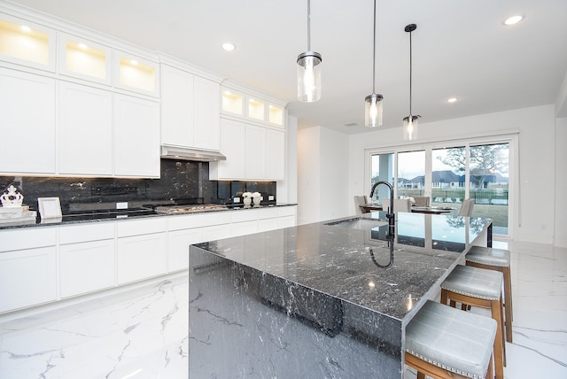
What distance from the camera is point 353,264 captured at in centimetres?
105

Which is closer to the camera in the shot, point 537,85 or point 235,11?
point 235,11

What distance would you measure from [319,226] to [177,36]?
101 inches

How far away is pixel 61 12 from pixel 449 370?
3.81 meters

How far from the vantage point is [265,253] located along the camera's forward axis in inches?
47.1

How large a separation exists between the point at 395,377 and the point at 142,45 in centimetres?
373

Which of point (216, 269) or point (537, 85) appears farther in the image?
point (537, 85)

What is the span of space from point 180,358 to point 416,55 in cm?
392

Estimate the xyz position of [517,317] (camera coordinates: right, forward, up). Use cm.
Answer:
(206, 225, -112)

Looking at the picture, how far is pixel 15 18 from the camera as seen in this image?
2.33m

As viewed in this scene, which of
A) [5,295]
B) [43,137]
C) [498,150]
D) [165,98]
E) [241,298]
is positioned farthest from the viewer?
[498,150]

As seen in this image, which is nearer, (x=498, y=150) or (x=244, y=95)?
(x=244, y=95)

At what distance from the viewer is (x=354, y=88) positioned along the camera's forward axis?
421cm

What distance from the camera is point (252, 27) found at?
2.64 metres

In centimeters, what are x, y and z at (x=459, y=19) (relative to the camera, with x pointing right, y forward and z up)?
(171, 249, 165)

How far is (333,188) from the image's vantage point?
730 cm

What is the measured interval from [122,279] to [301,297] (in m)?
2.61

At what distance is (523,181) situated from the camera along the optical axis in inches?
212

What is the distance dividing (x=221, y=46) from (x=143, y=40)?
0.85 metres

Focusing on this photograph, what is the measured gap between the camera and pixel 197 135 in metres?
3.56

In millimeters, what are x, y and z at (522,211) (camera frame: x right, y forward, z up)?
(5018, 5383, -456)

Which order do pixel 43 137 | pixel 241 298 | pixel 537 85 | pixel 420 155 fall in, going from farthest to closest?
pixel 420 155, pixel 537 85, pixel 43 137, pixel 241 298

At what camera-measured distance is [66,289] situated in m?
2.37
